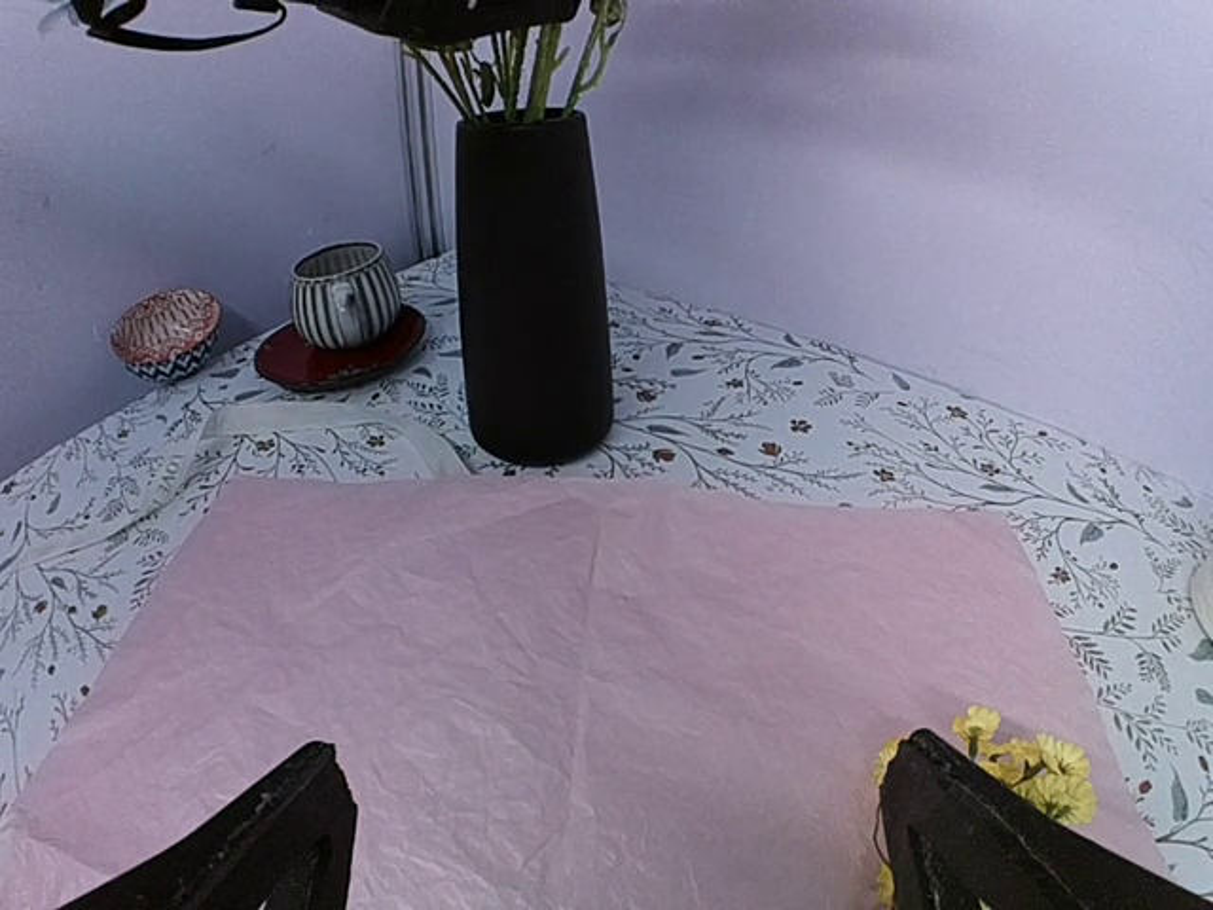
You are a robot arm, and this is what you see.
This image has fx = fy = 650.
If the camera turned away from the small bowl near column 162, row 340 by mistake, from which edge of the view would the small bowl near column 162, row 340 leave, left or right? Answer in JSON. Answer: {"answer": "left"}
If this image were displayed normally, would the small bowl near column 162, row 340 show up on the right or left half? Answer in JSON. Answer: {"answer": "left"}
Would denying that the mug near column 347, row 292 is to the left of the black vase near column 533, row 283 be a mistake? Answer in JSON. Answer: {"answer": "yes"}
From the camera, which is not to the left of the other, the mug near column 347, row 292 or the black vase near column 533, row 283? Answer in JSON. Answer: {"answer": "the black vase"}
